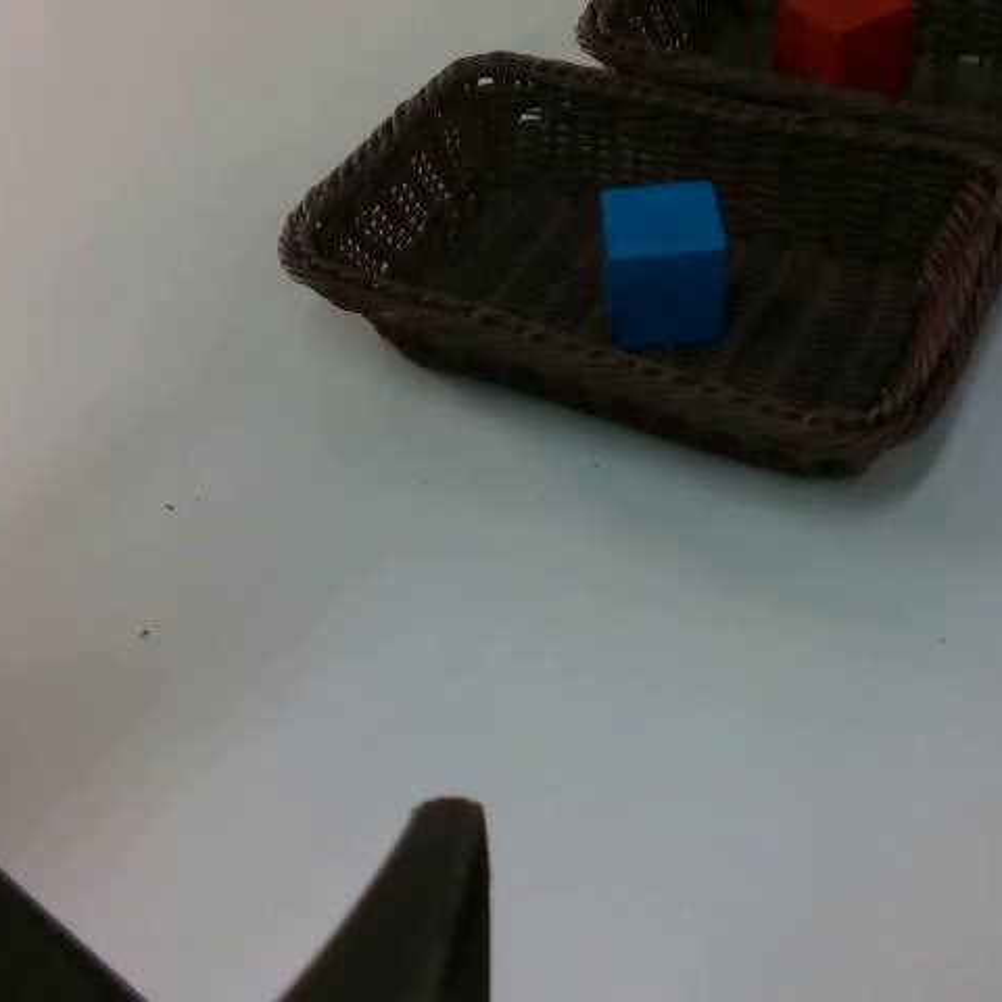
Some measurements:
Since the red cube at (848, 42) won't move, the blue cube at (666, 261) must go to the right in the image to meet it.
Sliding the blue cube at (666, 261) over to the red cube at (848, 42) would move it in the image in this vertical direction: up.
